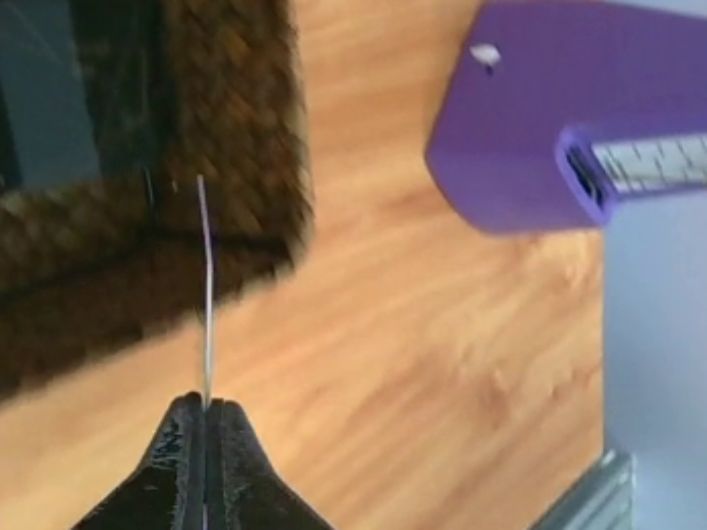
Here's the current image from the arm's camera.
Query: depth of the spot at pixel [240, 248]
Use centimetres.
Result: 27.8cm
Query: depth of the spot at pixel [230, 149]
Use centimetres.
Result: 28.0cm
Query: depth of the spot at pixel [588, 35]
Use centimetres.
Result: 45.4cm
Query: depth of the spot at pixel [68, 260]
Use centimetres.
Result: 28.7cm
Query: depth of the spot at pixel [289, 254]
Use centimetres.
Result: 26.7cm
Query: depth of the spot at pixel [655, 415]
Use centimetres.
Result: 73.6cm
Query: How far from the camera would you say the spot at pixel [204, 423] is in centimetres?
Result: 12.7cm
